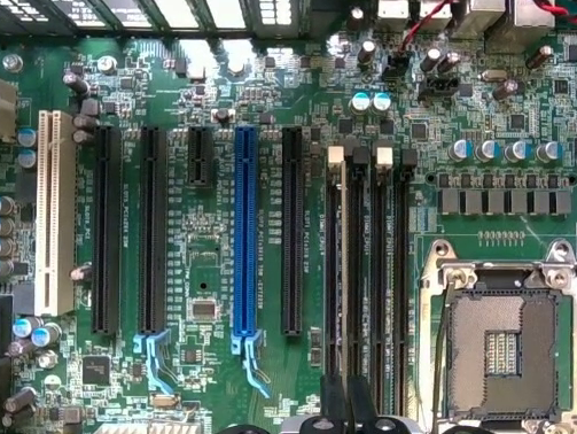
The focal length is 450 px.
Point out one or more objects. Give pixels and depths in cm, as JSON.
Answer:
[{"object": "CPU socket", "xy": [503, 342], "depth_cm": 19.9}]

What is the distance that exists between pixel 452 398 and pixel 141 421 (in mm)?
140

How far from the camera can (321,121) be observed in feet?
0.68

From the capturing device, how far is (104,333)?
0.649ft

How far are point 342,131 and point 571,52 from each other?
114 mm

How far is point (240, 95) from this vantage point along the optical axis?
20.8 cm

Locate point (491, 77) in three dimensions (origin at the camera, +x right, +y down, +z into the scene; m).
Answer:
(0.094, -0.065, 0.204)

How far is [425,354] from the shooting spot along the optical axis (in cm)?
20.0

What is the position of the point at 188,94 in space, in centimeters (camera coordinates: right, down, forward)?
(-4.5, -5.6, 20.8)

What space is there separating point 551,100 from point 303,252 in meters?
0.14

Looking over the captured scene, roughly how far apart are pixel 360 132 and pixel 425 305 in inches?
3.31

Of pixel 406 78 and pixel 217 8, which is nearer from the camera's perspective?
pixel 217 8

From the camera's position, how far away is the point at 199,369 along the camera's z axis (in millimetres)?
204

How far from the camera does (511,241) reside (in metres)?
0.20

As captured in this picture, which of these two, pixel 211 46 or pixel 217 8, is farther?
pixel 211 46

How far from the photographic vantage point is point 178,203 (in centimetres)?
20.7

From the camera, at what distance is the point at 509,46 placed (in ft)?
0.65
